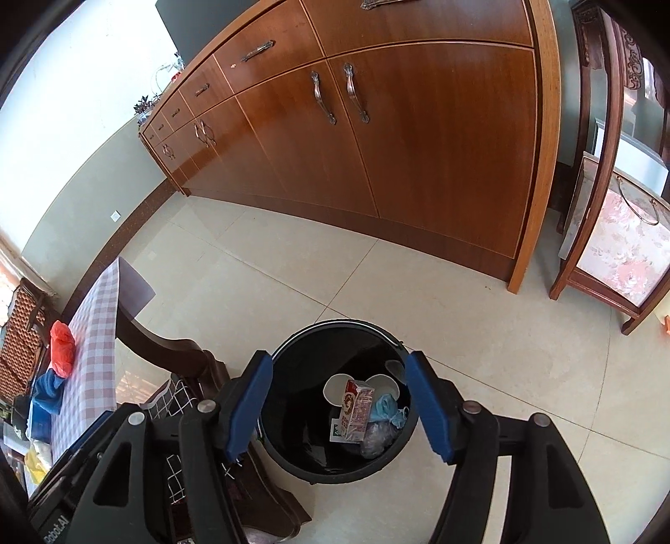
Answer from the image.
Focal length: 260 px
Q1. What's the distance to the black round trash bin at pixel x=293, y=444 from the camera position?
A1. 13.9 in, roughly.

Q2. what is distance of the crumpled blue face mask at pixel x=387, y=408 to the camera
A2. Somewhere near 16.2 in.

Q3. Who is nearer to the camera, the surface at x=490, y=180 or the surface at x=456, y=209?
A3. The surface at x=490, y=180, I think.

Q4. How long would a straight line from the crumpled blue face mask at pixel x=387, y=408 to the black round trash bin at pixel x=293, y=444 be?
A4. The distance is about 6.8 in.

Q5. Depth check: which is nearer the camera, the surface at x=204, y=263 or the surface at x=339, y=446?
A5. Going with the surface at x=339, y=446.

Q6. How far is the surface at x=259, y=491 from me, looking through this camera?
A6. Looks like 14.6 in.

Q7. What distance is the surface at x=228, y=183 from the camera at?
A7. Approximately 44.1 in.

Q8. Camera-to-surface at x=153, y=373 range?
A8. Estimated at 31.5 in.

